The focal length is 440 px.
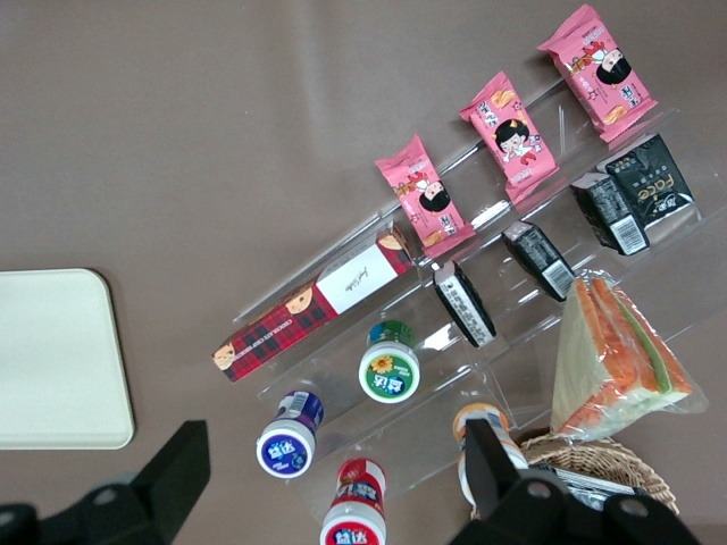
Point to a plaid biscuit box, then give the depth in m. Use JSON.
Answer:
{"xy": [311, 304], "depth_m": 0.447}

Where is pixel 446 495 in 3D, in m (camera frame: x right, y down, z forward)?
(0.108, 0.307, 0.600)

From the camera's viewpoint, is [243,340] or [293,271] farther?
[293,271]

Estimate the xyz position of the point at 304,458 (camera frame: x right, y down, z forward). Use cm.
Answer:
(-6.1, 17.8, 41.9)

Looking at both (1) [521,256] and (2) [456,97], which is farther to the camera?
(2) [456,97]

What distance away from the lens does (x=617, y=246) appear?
38.3 cm

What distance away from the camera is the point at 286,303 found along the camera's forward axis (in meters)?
0.451

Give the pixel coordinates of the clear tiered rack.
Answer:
(534, 295)

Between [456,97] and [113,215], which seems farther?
[113,215]

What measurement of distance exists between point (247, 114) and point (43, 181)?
0.289 meters

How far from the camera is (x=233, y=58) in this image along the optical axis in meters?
0.512

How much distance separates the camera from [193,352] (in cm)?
59.3

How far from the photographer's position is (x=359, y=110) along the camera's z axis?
1.676 ft

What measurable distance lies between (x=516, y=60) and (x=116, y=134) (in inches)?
19.21

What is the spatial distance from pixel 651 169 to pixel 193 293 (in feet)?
1.742

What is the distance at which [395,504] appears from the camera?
61.1 cm

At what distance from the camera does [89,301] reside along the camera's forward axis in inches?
23.20

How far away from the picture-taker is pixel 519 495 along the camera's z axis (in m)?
0.094

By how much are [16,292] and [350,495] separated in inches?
21.34
